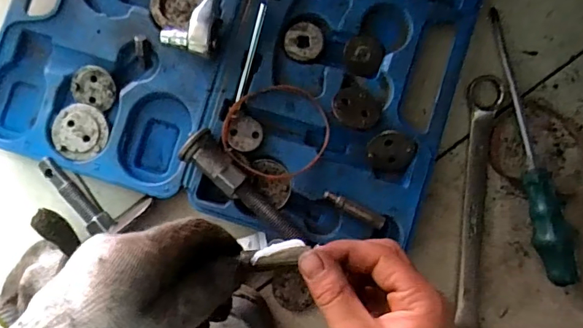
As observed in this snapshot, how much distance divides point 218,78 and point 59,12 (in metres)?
0.157

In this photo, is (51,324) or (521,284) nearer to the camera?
(51,324)

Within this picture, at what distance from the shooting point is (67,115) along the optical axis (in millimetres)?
414

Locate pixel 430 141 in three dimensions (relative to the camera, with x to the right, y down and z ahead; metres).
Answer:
(0.119, -0.019, 0.399)

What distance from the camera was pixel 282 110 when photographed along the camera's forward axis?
0.405 meters

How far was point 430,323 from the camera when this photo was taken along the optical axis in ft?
0.810

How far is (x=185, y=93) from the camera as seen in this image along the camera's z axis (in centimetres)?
41.2

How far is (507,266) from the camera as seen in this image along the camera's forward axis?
415mm

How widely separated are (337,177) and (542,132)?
0.192 meters

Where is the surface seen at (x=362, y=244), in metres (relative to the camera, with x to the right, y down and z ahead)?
(0.043, 0.048, 0.278)

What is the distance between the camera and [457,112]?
16.69 inches

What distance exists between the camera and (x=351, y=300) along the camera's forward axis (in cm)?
25.7

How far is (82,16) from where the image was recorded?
417 millimetres

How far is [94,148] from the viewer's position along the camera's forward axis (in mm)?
415

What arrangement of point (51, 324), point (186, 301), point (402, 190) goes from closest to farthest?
point (51, 324) < point (186, 301) < point (402, 190)

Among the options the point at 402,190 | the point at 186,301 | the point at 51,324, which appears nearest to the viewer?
the point at 51,324

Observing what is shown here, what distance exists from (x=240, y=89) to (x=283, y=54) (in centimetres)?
5.0

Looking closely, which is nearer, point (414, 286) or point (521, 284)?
point (414, 286)

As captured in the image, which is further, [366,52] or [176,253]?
[366,52]

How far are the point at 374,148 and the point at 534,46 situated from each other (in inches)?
6.96

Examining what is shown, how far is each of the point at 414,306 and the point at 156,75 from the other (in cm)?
29.1

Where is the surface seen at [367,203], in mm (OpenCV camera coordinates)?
(65, 33, 398)

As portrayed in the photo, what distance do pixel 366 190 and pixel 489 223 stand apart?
119 millimetres
